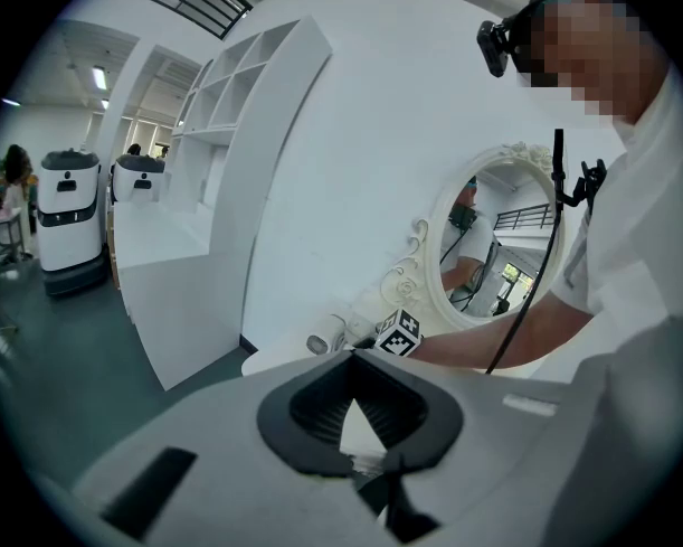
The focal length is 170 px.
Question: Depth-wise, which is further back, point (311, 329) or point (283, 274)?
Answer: point (283, 274)

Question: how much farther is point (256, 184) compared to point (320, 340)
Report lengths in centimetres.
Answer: 29.2

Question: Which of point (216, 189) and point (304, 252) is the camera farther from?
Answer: point (216, 189)

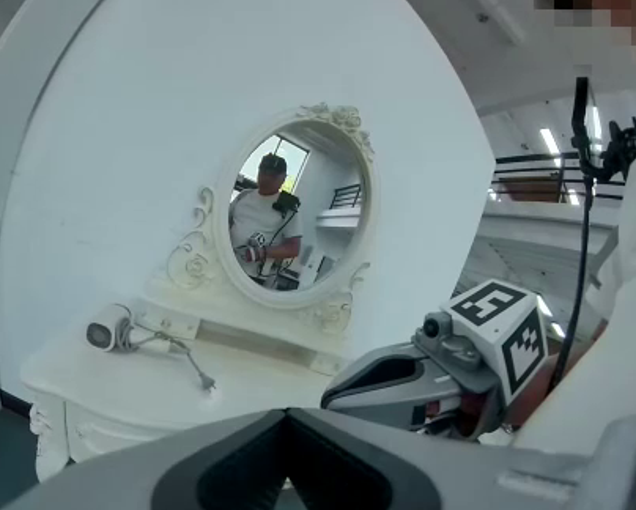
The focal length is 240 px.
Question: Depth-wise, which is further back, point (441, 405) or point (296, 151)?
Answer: point (296, 151)

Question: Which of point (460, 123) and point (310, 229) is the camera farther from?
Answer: point (460, 123)

